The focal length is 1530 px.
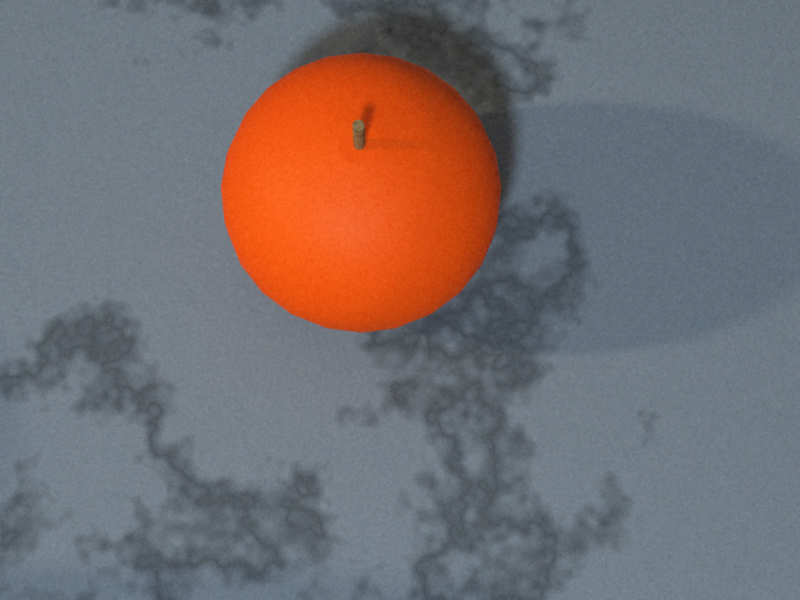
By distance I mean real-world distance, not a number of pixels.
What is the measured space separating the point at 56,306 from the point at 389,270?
0.094 meters

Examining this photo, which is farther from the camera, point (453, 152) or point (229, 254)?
point (229, 254)

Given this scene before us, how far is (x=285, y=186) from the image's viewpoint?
0.324m

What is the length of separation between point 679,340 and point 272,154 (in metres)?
0.113

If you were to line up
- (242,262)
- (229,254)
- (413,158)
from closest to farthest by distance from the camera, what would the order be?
1. (413,158)
2. (242,262)
3. (229,254)

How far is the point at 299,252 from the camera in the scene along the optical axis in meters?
0.326

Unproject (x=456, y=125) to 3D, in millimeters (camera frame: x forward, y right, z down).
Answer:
(332, 12, -38)

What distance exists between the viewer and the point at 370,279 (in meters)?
0.327

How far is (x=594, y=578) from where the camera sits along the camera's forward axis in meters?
0.356

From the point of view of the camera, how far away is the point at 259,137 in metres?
0.331

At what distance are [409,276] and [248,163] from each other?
43 mm

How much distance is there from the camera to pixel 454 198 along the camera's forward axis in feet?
1.075

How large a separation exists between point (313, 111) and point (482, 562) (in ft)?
0.367

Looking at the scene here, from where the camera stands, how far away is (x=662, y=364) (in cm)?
37.0

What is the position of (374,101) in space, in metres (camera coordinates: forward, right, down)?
(0.327, -0.005, -0.042)

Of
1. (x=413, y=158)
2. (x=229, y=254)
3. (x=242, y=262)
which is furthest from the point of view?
(x=229, y=254)

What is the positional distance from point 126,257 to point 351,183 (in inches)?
3.18

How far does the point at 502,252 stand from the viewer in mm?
378

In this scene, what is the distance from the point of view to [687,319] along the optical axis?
14.71 inches

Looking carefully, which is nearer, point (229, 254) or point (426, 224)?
point (426, 224)

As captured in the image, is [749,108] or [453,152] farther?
[749,108]

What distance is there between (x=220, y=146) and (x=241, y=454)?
0.258ft

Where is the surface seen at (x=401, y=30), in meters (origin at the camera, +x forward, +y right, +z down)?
(0.395, 0.000, -0.069)
